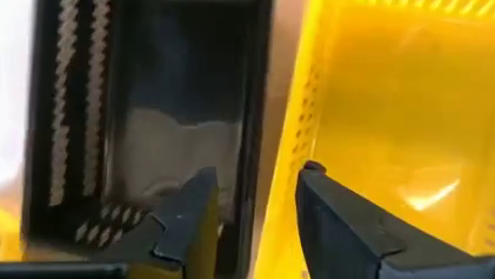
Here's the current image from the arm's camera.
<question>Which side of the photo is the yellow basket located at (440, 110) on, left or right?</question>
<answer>right</answer>
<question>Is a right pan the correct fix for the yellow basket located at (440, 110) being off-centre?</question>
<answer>yes</answer>
